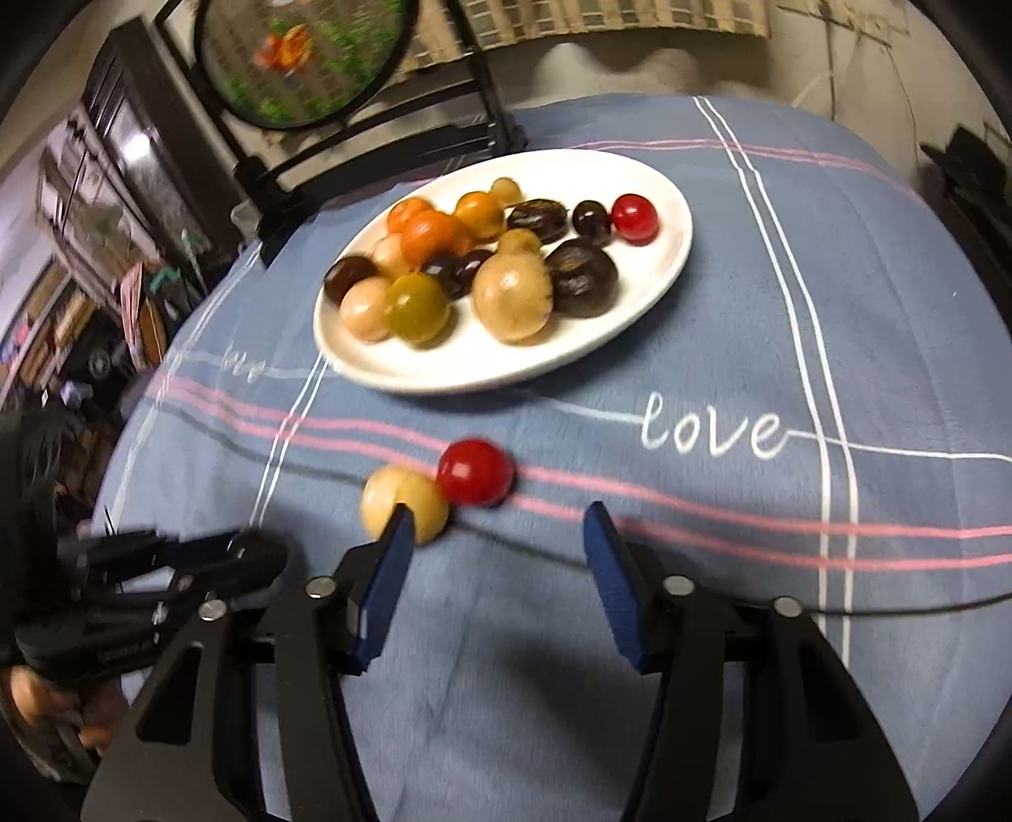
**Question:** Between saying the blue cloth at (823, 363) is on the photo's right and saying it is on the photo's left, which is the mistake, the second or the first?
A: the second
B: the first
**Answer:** A

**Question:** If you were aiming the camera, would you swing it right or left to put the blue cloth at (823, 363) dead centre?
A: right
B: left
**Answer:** A

